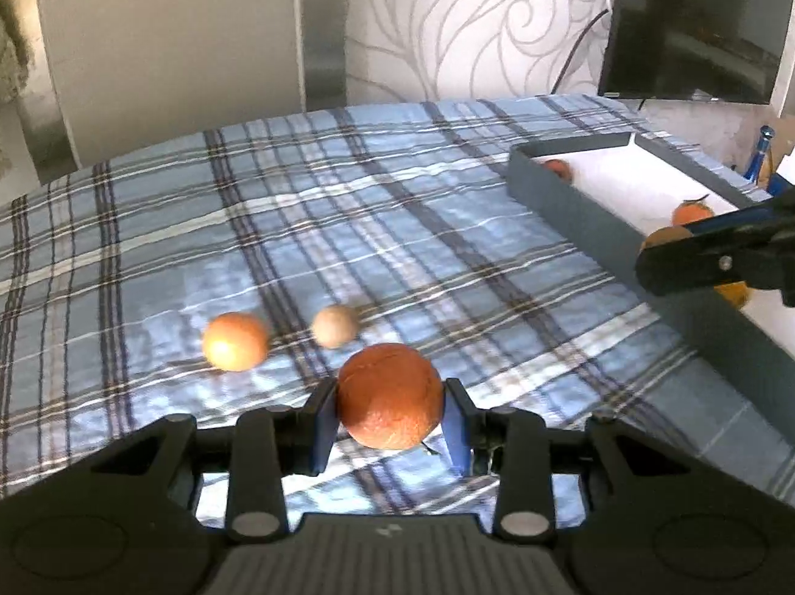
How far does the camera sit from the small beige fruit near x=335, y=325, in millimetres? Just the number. 232
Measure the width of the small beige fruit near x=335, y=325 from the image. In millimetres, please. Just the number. 25
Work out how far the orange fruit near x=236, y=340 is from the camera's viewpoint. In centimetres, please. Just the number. 21.4
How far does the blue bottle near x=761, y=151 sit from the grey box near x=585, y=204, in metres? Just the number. 1.228
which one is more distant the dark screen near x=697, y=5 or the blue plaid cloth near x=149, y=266 dark screen
